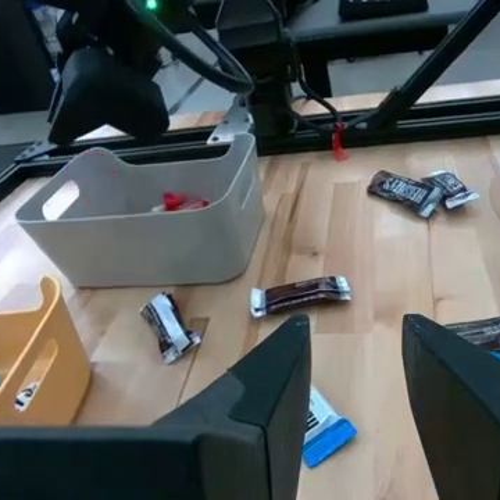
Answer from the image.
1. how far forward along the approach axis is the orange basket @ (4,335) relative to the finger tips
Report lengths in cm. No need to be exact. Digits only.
19
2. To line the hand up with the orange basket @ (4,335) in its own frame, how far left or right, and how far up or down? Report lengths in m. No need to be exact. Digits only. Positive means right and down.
(-0.24, 0.12)
